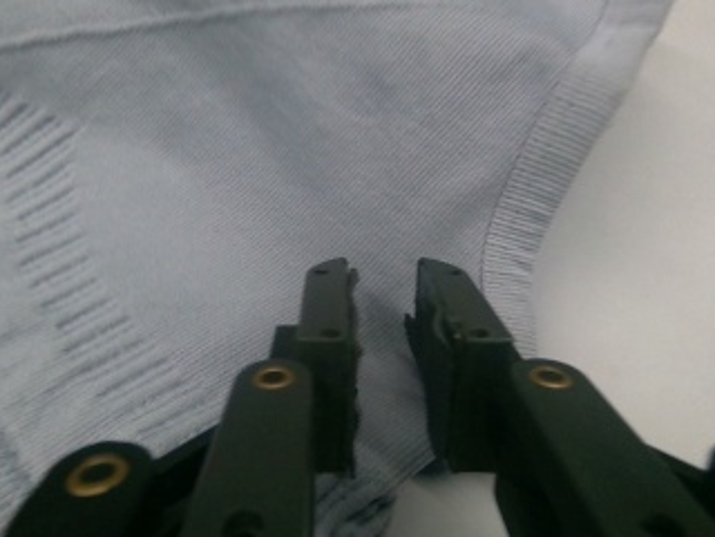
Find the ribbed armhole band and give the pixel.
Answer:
[519,236]

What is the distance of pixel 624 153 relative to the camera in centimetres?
17.3

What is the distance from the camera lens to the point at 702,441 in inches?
4.72

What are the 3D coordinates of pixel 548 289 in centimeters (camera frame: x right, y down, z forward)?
(5.2, 0.6, 13.4)

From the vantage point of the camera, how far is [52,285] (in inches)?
4.51

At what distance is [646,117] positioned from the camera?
18.6 cm

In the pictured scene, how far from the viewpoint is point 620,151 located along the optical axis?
174mm

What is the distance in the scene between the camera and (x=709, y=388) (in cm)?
12.8

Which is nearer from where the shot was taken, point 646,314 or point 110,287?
point 110,287

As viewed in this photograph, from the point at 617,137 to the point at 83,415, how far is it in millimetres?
187

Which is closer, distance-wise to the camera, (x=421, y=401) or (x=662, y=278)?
(x=421, y=401)

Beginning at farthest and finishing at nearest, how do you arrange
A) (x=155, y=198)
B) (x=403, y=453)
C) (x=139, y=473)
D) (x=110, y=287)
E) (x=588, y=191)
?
(x=588, y=191) → (x=155, y=198) → (x=110, y=287) → (x=403, y=453) → (x=139, y=473)

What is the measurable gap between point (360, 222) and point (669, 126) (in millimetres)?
135

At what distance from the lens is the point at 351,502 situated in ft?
0.28

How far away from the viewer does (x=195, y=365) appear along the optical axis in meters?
0.10

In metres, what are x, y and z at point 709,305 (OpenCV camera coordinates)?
(0.101, 0.011, 0.142)

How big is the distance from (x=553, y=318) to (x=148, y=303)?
102 millimetres

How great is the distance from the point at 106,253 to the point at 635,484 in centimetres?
11.9
